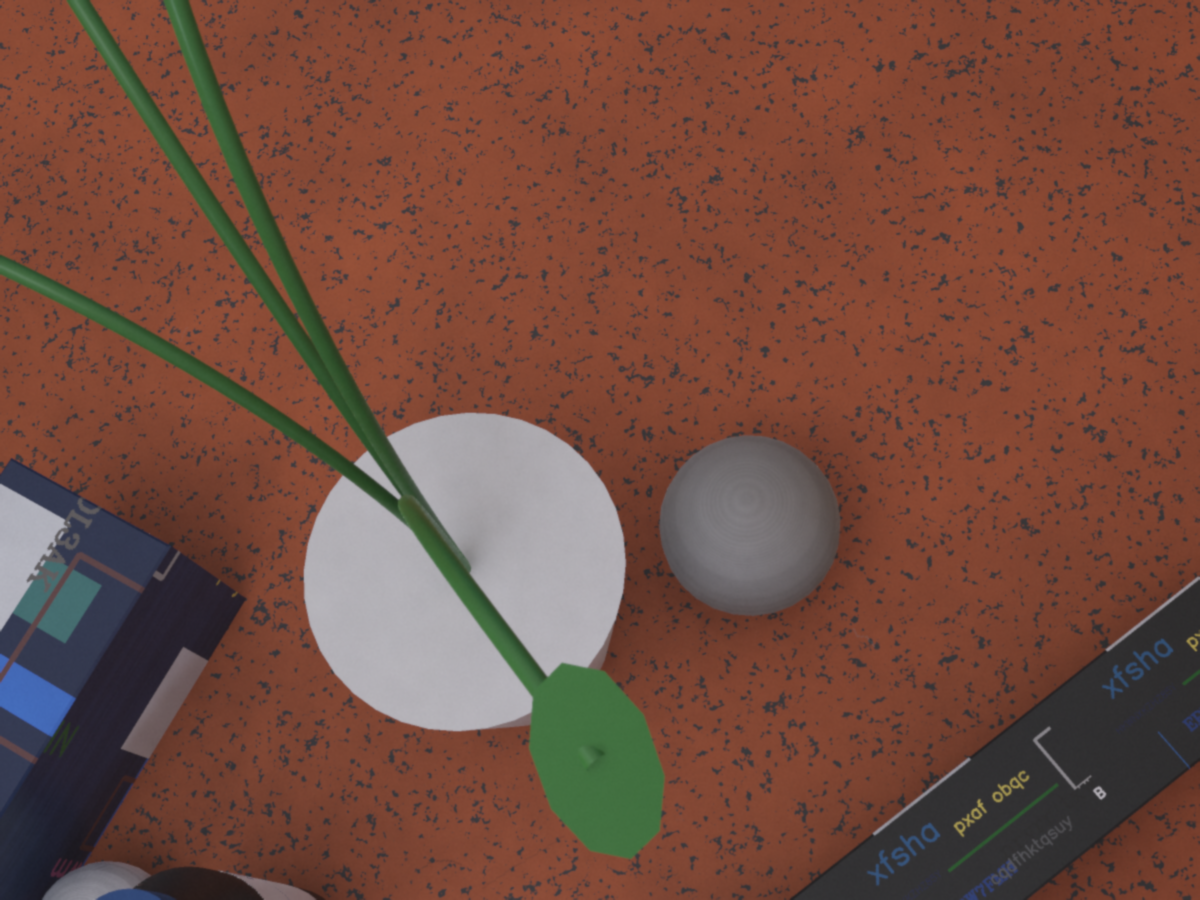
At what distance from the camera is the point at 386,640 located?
1.515 feet

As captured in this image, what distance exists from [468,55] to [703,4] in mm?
90

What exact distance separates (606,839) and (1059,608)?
0.986 ft

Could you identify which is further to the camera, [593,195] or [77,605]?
[593,195]

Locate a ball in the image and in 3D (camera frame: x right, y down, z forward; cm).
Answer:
(750, 525), at (4.5, 2.2, 48.8)

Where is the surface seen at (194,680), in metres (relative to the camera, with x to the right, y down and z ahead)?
(-0.136, 0.077, 0.550)

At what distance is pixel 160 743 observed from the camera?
54.7 cm

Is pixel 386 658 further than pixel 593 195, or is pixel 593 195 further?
pixel 593 195

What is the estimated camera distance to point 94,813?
20.73 inches

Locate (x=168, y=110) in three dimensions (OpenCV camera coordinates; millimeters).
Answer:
(-165, -130, 625)

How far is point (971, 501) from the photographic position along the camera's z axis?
1.770 ft

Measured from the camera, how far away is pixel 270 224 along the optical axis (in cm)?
30.2

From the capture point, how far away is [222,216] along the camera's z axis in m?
0.342

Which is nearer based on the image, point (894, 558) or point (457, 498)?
point (457, 498)

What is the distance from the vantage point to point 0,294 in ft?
1.997

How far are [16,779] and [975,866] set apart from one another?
27.7 cm

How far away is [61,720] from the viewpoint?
0.480 metres

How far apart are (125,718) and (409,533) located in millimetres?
121
